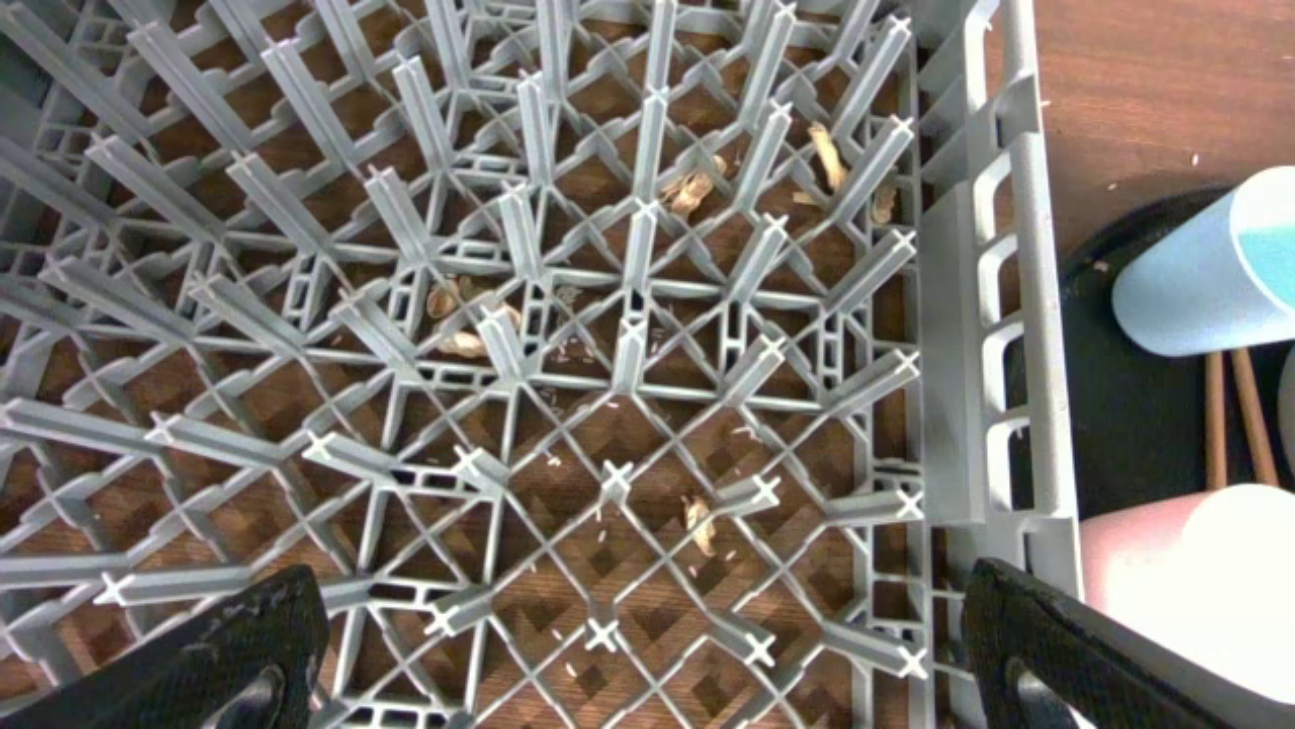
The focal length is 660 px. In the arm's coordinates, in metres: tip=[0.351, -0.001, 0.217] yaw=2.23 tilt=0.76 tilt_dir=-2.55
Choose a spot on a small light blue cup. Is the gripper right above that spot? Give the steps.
Small light blue cup: at (1202, 302)
Spot straight below the gripper: (613, 577)
Error right in the image ~ 0.275 m
Error up in the image ~ 0.127 m
Image right, in the arm's axes = (cos(yaw), sin(yaw)) = (cos(2.23), sin(2.23)) = (-0.612, 0.790)
Image up, in the arm's axes = (-sin(yaw), cos(yaw)) = (-0.790, -0.612)
Move = error right * image right + error up * image up = 0.275 * (-0.612, 0.790) + 0.127 * (-0.790, -0.612) = (-0.269, 0.140) m
New position = tip + move = (0.351, -0.001) + (-0.269, 0.140) = (0.082, 0.139) m
Distance to move = sqrt((-0.269)**2 + 0.140**2) = 0.303 m
Lined up (within 0.02 m)? 0.303 >= 0.02, so no
